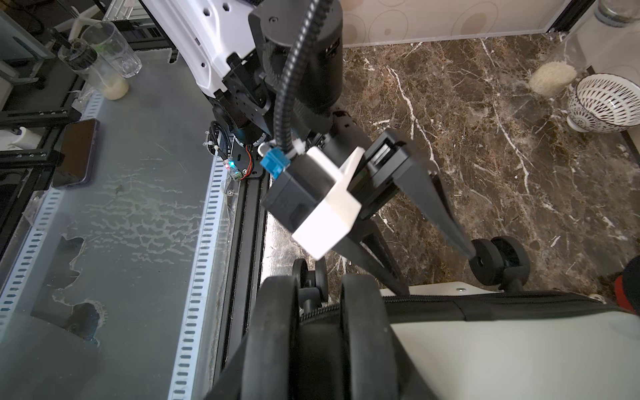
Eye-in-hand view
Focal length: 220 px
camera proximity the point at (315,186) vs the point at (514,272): The point at (315,186).
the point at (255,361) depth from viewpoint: 0.055 m.
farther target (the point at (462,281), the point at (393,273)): The point at (462,281).
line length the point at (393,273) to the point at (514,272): 0.183 m.
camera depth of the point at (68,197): 0.491 m.
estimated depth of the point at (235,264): 0.415 m.
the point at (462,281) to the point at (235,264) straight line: 0.397 m.
